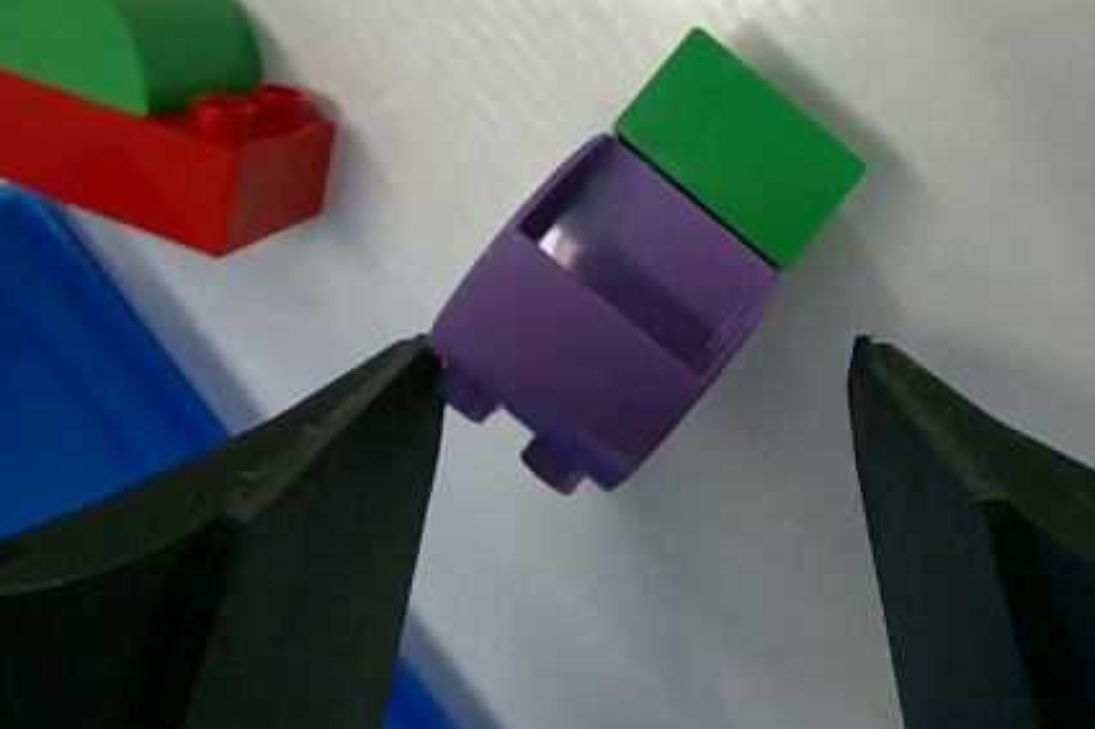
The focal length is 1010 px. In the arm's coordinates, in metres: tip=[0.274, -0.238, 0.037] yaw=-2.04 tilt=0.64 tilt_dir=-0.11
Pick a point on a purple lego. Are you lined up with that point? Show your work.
Purple lego: at (604, 310)
Going straight down, the gripper lands at: (644, 371)
Gap right in the picture ~ -0.003 m
Gap up in the picture ~ 0.012 m
Picture right, in the arm's axes = (cos(yaw), sin(yaw)) = (cos(-2.04), sin(-2.04)) = (-0.452, -0.892)
Picture up, in the arm's axes = (-sin(yaw), cos(yaw)) = (0.892, -0.452)
Move = gap right * picture right + gap up * picture up = -0.003 * (-0.452, -0.892) + 0.012 * (0.892, -0.452) = (0.012, -0.003) m
New position = tip + move = (0.274, -0.238) + (0.012, -0.003) = (0.286, -0.241) m
Distance to move = sqrt(0.012**2 + (-0.003)**2) = 0.012 m
Lined up (within 0.02 m)? 0.012 < 0.02, so yes
